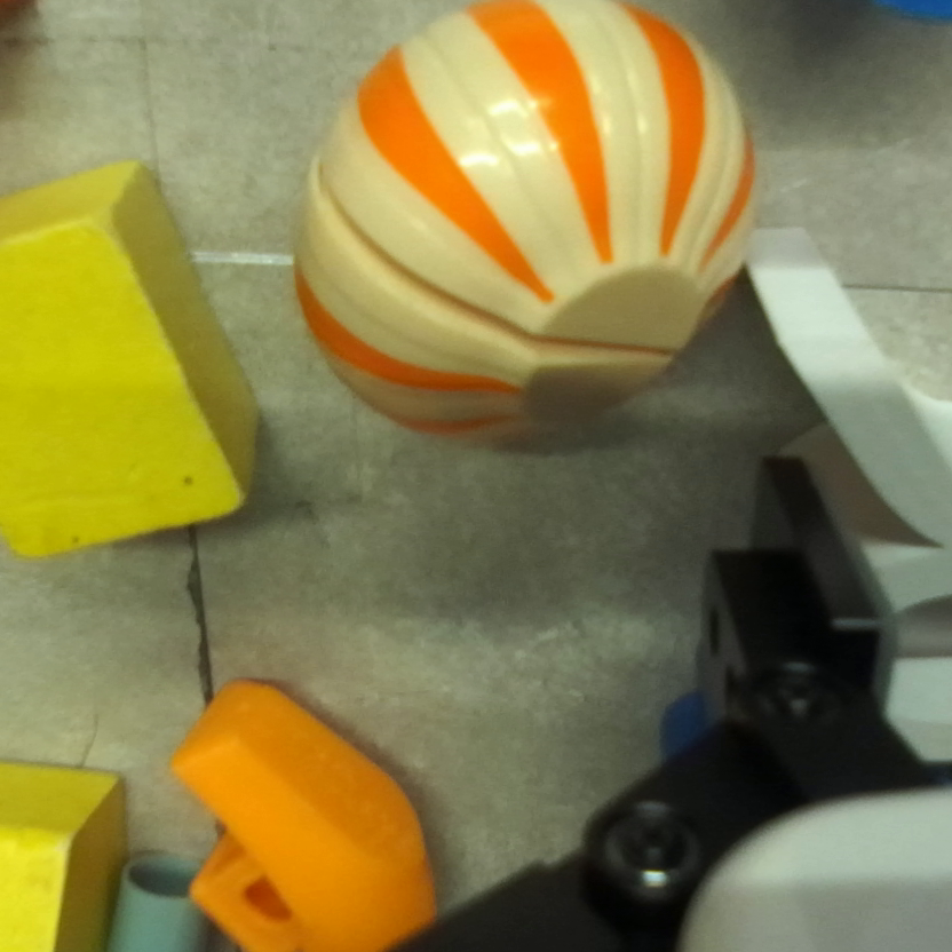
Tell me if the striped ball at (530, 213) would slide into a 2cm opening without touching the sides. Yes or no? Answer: no
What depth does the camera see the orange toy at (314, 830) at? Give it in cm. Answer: 19.8cm
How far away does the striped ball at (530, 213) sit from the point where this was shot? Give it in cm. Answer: 12.4cm
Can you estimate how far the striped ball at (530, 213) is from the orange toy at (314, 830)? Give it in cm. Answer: 11.6cm
